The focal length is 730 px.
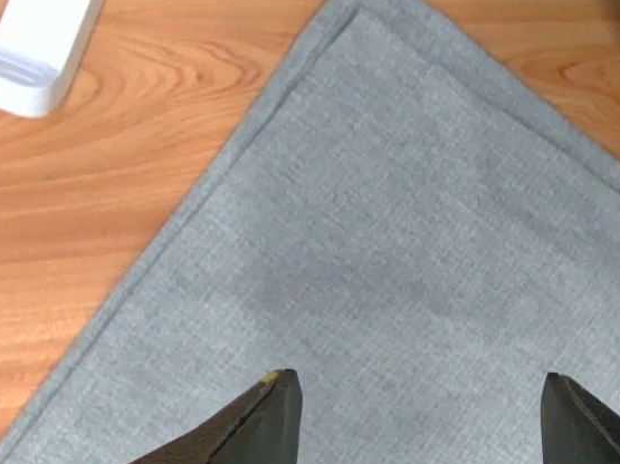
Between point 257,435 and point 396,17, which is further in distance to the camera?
point 396,17

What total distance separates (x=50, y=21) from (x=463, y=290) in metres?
0.218

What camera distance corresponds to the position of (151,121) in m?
0.354

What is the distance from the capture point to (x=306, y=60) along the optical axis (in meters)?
0.360

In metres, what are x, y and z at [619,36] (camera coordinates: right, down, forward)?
(0.165, -0.105, 0.375)

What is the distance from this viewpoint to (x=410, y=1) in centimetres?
36.5

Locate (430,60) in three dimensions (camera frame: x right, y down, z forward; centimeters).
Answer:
(6.1, -8.5, 36.3)

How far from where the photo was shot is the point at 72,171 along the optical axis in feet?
1.145

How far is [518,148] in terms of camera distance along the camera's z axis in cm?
36.3

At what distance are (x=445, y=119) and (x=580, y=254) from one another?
98mm

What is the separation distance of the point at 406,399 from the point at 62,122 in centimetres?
20.3

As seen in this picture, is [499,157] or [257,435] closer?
[257,435]

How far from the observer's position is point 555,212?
0.360 metres

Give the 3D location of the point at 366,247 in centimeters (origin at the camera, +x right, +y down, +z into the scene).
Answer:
(2.9, 0.8, 35.5)

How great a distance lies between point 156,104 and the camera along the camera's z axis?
1.165 ft

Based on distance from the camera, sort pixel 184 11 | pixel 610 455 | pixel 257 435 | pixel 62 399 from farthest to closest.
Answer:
pixel 184 11 → pixel 62 399 → pixel 257 435 → pixel 610 455

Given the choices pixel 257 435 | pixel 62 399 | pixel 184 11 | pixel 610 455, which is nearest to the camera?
pixel 610 455

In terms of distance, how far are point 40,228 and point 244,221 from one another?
0.089 meters

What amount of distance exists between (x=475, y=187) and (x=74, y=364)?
206 millimetres

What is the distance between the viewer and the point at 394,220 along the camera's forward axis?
356 mm

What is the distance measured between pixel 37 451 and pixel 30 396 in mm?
24

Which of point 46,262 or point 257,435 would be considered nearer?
point 257,435

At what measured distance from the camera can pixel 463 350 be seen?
13.83 inches
